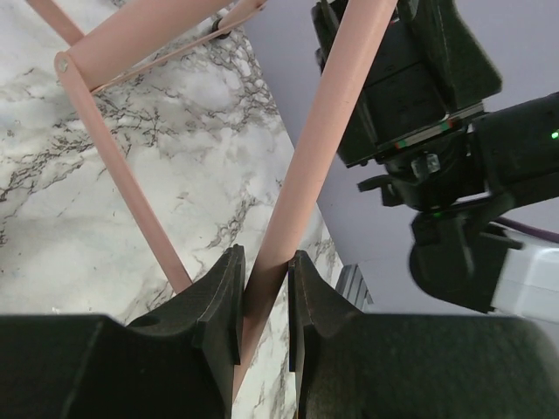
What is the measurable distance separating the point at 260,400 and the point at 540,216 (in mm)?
439

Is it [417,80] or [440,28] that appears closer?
[440,28]

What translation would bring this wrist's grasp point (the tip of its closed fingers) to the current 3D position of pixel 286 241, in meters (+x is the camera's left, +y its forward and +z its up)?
(-0.008, -0.025, 0.009)

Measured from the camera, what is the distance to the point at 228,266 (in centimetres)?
11.7

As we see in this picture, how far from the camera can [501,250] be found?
19.8 cm

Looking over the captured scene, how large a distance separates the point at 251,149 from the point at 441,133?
0.819 feet

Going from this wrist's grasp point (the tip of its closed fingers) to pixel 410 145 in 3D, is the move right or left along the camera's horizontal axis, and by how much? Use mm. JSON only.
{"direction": "right", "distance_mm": 79}

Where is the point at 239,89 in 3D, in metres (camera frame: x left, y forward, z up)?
(0.051, 0.406, 0.148)

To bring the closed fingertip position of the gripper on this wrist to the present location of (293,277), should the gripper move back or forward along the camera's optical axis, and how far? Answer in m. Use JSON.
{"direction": "back", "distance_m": 0.041}

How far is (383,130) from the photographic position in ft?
0.60

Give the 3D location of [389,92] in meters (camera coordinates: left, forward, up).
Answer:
(-0.055, 0.175, 0.062)

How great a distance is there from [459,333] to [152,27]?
147 mm

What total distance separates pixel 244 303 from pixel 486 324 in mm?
107

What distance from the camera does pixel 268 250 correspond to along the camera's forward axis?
0.13 m

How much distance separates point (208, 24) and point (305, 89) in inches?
6.50

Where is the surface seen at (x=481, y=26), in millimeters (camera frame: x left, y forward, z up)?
(-232, 394, 218)

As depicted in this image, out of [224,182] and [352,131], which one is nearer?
[352,131]

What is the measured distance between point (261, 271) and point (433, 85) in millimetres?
127

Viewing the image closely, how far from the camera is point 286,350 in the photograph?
374mm

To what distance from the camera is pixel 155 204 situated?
10.26 inches

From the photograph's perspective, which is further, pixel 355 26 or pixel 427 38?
pixel 427 38

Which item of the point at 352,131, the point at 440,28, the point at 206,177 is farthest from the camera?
the point at 206,177

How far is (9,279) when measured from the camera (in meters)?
0.17

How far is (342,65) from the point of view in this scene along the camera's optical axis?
10.4 cm

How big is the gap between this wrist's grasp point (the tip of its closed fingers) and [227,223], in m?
0.19

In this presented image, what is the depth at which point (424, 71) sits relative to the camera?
0.547 feet

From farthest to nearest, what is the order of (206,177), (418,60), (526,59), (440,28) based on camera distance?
(526,59) → (206,177) → (418,60) → (440,28)
